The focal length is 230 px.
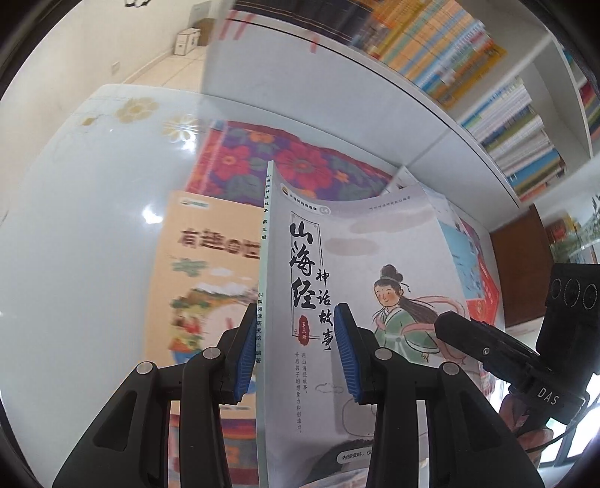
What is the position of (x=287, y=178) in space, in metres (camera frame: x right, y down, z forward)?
(-0.014, -0.105, 0.323)

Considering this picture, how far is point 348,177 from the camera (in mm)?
385

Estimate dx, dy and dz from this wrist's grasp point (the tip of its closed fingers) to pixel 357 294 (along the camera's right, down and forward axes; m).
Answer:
(0.037, -0.007, 0.008)

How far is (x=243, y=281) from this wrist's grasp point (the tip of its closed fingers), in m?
0.104

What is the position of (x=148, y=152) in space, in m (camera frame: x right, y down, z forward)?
(-0.222, -0.147, 0.268)

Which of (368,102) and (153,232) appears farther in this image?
(368,102)

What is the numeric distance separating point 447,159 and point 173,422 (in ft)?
2.276

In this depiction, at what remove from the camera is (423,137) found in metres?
0.412

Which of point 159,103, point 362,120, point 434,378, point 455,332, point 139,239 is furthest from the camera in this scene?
point 362,120

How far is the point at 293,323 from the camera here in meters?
0.123

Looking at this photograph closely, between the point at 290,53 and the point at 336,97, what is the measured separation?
124mm

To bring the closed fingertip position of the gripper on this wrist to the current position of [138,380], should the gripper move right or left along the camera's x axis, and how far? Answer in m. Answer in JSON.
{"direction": "left", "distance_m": 0.054}

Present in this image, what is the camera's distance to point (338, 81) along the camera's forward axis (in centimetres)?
33.0

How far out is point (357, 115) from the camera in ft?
1.295

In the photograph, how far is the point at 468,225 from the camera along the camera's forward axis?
1.787ft

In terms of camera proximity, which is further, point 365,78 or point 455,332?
point 365,78

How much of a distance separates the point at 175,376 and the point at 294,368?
0.220 feet

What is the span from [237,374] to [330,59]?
1.427 feet

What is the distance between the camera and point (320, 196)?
33.4cm

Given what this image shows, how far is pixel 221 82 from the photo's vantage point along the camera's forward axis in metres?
0.333

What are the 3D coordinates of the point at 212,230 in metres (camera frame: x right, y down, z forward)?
(-0.087, -0.021, 0.225)

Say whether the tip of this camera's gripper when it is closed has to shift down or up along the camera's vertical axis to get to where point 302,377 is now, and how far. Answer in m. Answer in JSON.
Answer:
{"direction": "down", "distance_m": 0.035}

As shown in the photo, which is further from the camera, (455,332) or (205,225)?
(205,225)

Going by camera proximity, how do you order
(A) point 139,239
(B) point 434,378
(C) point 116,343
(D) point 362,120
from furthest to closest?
(D) point 362,120 → (A) point 139,239 → (C) point 116,343 → (B) point 434,378

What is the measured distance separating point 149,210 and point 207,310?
0.496 ft

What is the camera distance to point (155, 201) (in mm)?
248

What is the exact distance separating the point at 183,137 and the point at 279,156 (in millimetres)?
160
